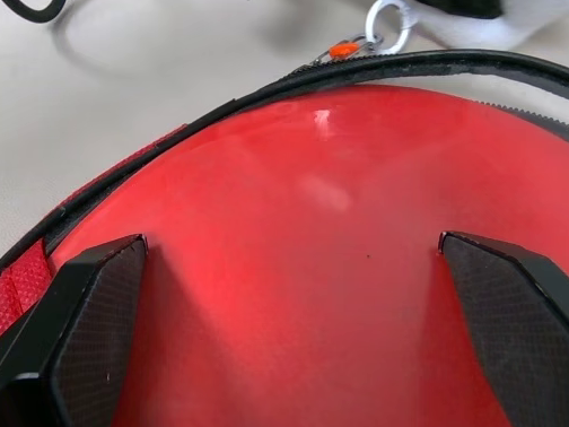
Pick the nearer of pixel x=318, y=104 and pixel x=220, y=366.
Pixel x=220, y=366

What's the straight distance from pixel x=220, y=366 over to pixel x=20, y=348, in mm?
40 mm

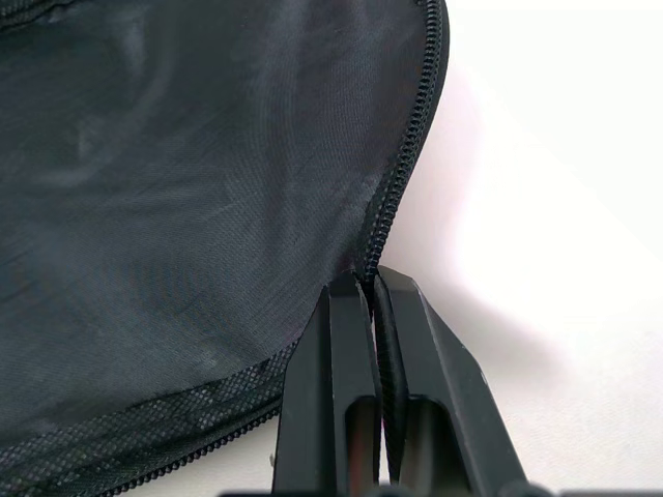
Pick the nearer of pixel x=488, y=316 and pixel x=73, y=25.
Pixel x=488, y=316

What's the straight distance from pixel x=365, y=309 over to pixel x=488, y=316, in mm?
73 mm

